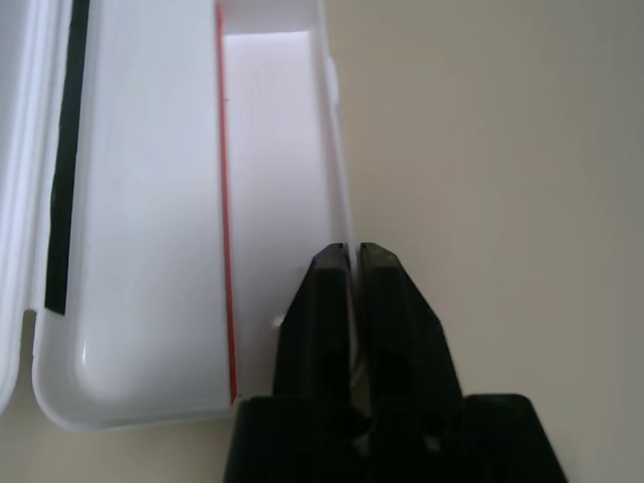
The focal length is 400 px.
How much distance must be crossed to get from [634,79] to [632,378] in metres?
0.10

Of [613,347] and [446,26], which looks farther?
[446,26]

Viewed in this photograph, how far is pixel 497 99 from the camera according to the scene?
0.431 feet

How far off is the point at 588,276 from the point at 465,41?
89mm

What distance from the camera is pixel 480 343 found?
108 millimetres

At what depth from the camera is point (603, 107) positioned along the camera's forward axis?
0.427ft

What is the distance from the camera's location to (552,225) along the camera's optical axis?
0.12 meters

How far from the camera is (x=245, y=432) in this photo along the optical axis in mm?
60

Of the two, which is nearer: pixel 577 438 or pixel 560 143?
pixel 577 438

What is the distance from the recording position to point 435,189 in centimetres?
12.2

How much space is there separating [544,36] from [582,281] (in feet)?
0.29

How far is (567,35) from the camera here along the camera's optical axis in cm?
14.1

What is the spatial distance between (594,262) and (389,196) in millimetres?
62

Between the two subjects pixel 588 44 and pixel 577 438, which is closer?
pixel 577 438

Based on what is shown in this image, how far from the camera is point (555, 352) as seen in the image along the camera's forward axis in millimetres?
106

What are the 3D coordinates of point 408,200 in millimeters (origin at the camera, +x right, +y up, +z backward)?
(26, 13, -121)

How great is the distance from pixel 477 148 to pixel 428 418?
0.301ft

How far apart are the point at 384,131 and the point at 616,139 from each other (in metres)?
0.07

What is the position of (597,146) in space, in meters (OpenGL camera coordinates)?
(0.088, 0.031, -0.126)

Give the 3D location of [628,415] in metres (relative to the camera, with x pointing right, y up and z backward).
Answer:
(0.078, -0.044, -0.101)

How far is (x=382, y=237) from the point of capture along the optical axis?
0.12 meters
